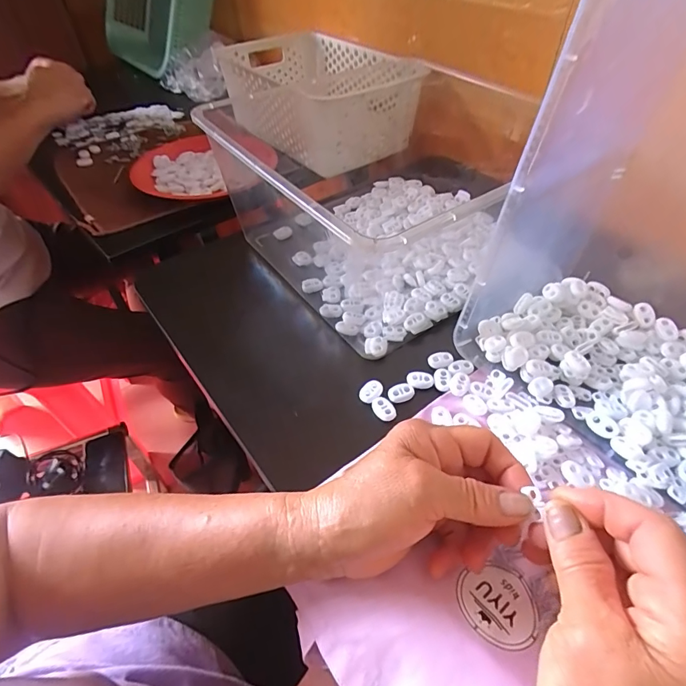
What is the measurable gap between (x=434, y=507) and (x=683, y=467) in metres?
0.205

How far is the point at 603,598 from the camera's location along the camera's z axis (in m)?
0.176

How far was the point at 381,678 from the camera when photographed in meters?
0.235

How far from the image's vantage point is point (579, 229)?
383 mm

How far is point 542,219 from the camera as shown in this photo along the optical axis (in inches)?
13.20

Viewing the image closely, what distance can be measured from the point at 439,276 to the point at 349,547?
29.7 centimetres

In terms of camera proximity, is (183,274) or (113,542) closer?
(113,542)

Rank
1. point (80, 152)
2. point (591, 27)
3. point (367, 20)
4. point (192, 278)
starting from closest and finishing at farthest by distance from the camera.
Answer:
point (591, 27) → point (192, 278) → point (80, 152) → point (367, 20)

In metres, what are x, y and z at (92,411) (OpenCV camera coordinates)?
(-0.543, 0.149, 0.921)

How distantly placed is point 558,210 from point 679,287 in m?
0.130

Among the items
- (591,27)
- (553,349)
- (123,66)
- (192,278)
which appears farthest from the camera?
(123,66)

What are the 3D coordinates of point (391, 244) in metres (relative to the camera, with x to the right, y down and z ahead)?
(0.057, -0.115, 0.500)

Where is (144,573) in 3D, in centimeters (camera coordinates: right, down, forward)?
(-11.8, 13.7, 25.3)

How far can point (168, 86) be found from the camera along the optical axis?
867 millimetres

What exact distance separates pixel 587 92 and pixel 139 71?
96.4 cm

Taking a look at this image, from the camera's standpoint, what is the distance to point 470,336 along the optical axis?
381 mm

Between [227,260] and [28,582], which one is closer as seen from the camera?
[28,582]

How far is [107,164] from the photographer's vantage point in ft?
2.083

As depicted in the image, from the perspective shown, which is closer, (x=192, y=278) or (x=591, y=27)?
(x=591, y=27)

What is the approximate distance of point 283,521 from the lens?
0.237 meters

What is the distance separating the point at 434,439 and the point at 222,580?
15.4 cm

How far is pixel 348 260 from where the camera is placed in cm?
46.3

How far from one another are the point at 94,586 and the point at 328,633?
0.143 m
